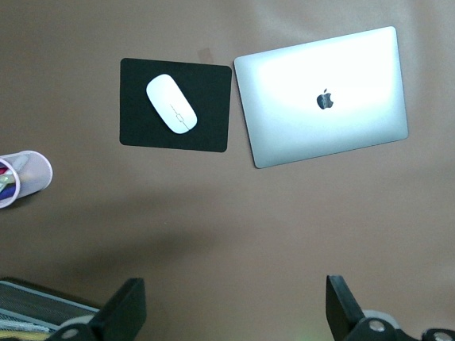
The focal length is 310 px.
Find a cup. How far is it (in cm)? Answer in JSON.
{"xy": [25, 170], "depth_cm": 54.6}
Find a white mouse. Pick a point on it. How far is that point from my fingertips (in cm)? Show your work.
Where the fingertips would meet: pixel (237, 283), depth ≈ 16.4 cm
White mouse: pixel (164, 94), depth ≈ 55.7 cm
Ahead = object depth − fingertip depth = 55.7 − 16.4 = 39.3 cm
Right of the fingertips ≈ -15.6 cm
Down from the fingertips ≈ -19.4 cm
Total distance = √(ahead² + right² + down²) = √(39.3² + (-15.6)² + (-19.4)²) = 46.5 cm
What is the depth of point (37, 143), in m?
0.588
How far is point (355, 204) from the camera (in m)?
0.622
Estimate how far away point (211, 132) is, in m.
0.591
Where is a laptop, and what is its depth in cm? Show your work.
Location: (325, 97)
Edge pixels: (244, 113), (401, 82)
Size in pixels = √((401 − 244)² + (113 − 82)²) = 160 px
True size ≈ 30.4 cm
Distance = focal length × true size ÷ size in pixels = 310 × 30.4 ÷ 160 = 58.9 cm
